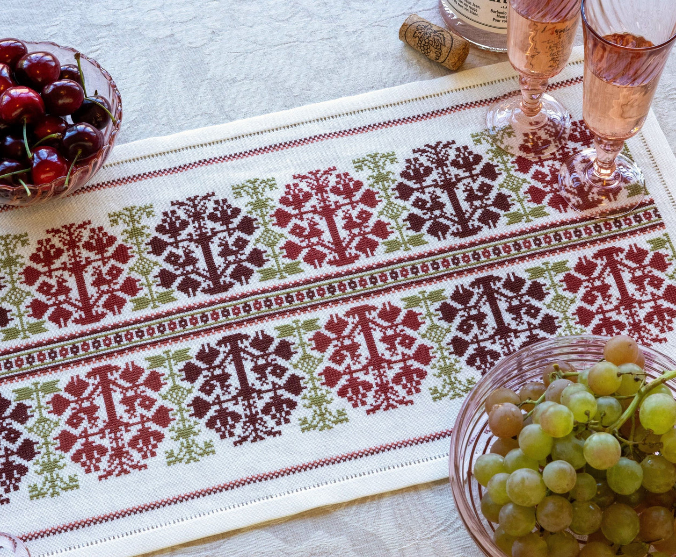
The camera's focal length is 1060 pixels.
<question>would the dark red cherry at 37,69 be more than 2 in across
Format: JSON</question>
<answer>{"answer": false}</answer>
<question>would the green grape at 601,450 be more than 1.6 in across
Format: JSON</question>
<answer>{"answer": false}</answer>
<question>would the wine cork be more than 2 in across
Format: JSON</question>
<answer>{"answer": false}</answer>
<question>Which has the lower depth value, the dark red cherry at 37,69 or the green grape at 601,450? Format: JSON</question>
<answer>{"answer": "green grape"}</answer>
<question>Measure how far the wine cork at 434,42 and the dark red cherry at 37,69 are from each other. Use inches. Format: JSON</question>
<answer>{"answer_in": 9.2}</answer>
